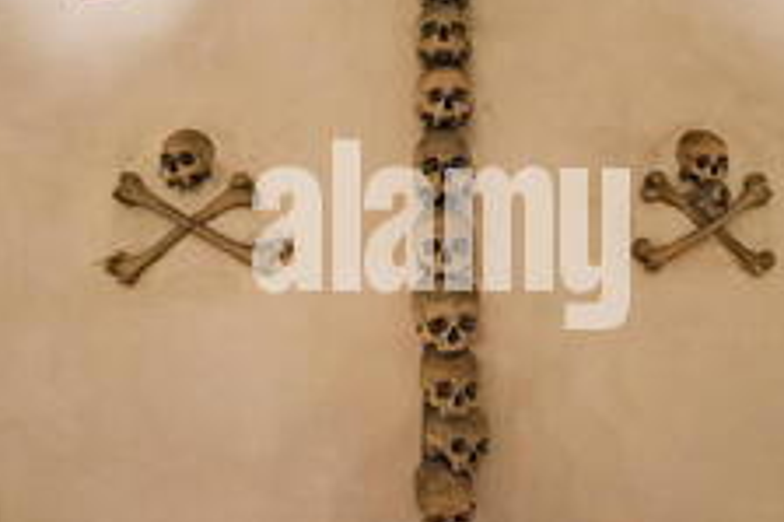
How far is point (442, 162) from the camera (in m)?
2.36
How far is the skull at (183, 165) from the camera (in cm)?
243.2
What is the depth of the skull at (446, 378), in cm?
226.4
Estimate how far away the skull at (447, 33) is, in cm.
238.1
